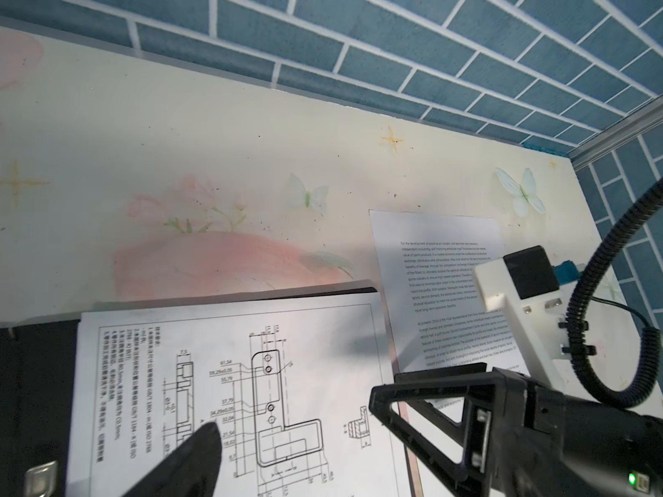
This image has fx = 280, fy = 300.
Where in the image do you see a text sheet, and how far from the camera (in mm)? (442, 280), 321 millimetres
Distance between end-effector fingertips and the drawing sheet at pixel (313, 365)? (Unit: mm) 137
